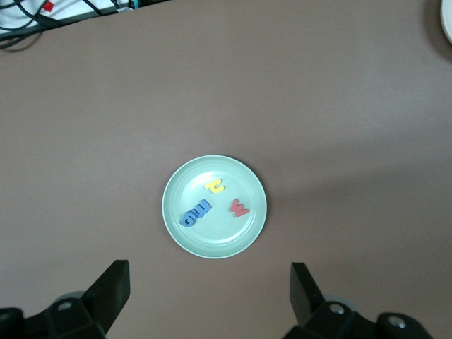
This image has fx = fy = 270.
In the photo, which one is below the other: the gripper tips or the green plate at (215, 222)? The gripper tips appear below the green plate at (215, 222) in the photo.
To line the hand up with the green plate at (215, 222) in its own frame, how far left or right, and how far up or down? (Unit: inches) Go 0.6in to the left and 2.7in down.
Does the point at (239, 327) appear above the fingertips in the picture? No.
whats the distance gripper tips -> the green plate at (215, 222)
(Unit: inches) That's about 15.0in.
